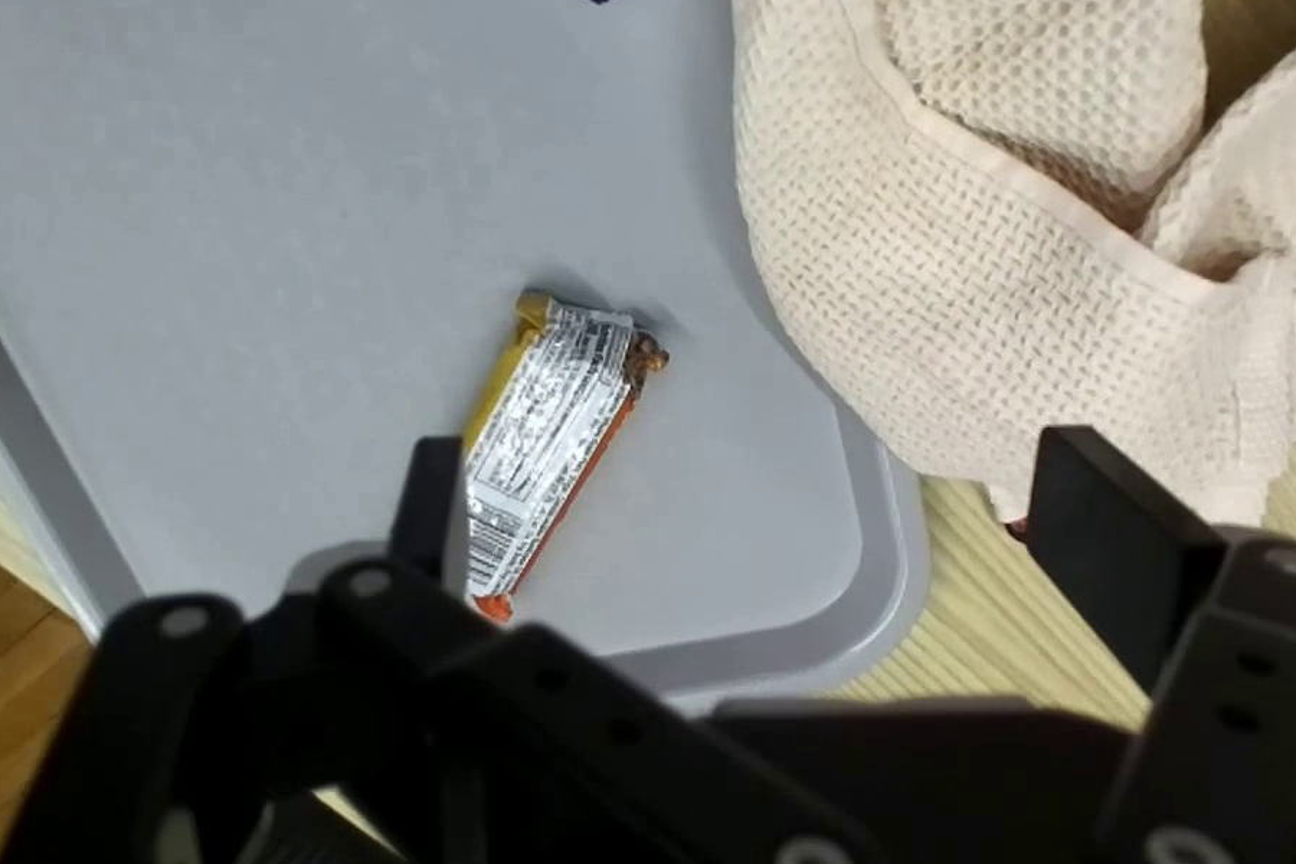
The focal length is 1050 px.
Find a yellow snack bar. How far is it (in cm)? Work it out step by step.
Pixel: (552, 447)
Endpoints: (472, 413), (583, 480)
Span in pixels = sqrt((583 - 472)^2 + (480 - 413)^2) = 130 px
Physical span ≈ 4.1 cm
Depth = focal length * physical span / span in pixels = 1050 * 4.1 / 130 = 33.1 cm
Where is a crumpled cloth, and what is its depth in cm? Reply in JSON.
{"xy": [990, 265], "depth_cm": 28.2}
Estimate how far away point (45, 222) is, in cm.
34.0
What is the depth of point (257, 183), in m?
0.33
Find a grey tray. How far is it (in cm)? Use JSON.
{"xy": [270, 208], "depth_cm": 33.0}
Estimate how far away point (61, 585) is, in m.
0.39
